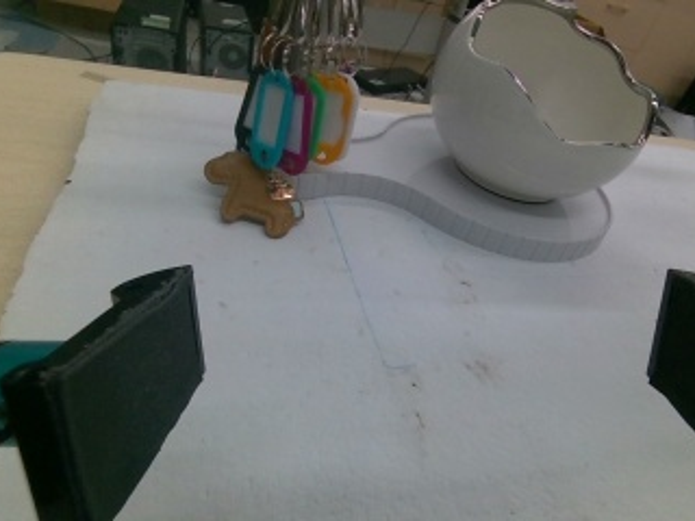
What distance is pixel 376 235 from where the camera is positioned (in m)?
0.26

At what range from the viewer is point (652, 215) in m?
0.36

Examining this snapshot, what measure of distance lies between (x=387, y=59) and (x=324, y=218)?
2.42 m

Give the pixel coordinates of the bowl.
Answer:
(537,107)

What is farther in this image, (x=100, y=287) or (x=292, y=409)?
(x=100, y=287)

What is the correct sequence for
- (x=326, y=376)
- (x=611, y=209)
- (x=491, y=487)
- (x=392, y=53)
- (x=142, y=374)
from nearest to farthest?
(x=142, y=374) < (x=491, y=487) < (x=326, y=376) < (x=611, y=209) < (x=392, y=53)

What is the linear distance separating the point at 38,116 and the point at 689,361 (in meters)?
0.38

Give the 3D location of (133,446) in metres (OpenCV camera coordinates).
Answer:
(-0.029, 0.026, 0.067)

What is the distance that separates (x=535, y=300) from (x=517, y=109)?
101 mm

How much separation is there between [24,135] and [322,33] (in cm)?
20.6

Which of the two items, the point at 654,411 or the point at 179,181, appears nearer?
the point at 654,411

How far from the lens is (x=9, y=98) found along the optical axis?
0.33 meters

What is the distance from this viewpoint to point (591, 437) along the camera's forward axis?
0.604 feet

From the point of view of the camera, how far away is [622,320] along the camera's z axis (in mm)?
246

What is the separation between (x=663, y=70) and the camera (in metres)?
2.70

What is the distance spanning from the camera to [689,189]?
1.365ft

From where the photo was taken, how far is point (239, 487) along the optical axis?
0.481 feet

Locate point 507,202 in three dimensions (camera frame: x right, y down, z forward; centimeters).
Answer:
(10.1, -3.6, 29.2)
